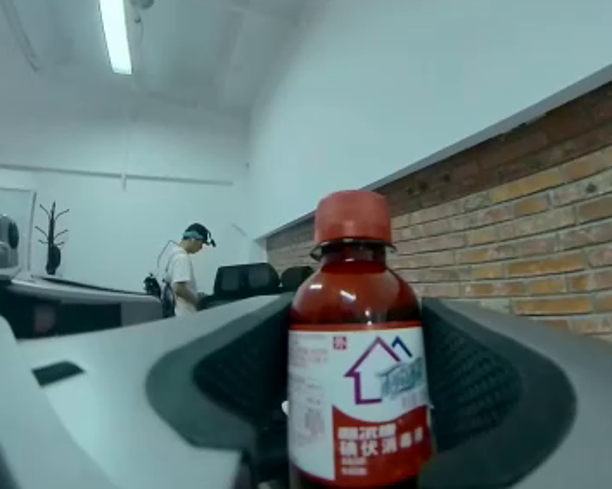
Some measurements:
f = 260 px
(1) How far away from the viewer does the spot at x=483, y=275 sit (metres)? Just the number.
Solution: 0.742
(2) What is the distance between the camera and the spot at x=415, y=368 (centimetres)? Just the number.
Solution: 8.2
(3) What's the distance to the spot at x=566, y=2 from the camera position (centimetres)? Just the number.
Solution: 23.1
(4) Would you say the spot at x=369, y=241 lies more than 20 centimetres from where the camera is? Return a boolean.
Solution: False
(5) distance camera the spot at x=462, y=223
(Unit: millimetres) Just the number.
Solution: 794
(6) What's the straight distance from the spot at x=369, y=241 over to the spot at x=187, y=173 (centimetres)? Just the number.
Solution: 342.4
